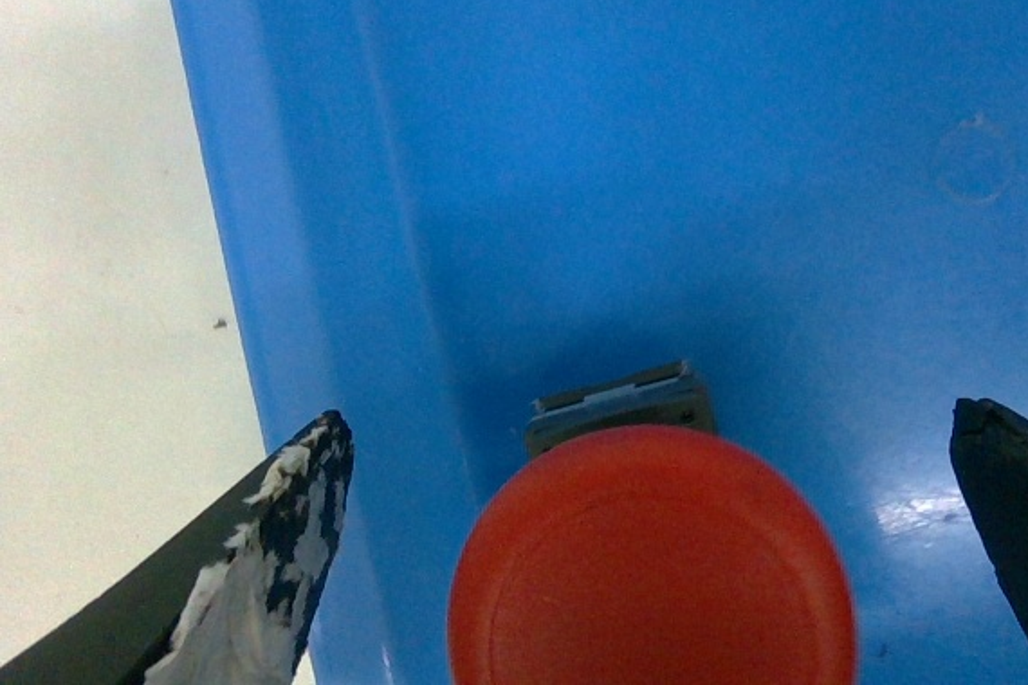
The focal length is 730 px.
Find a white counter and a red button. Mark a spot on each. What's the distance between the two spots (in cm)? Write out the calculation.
White counter: pixel (89, 179), depth: about 15.3 cm
Red button: pixel (653, 561), depth: about 7.1 cm
Difference in the image plane: about 12.3 cm
Depth difference = 15.3 - 7.1 = 8.2 cm
Distance = sqrt(difference in the image plane^2 + depth difference^2) = sqrt(12.3^2 + 8.2^2) = 14.8 cm
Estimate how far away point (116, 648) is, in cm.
6.1
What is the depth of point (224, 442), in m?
0.146
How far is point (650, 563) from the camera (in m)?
0.071
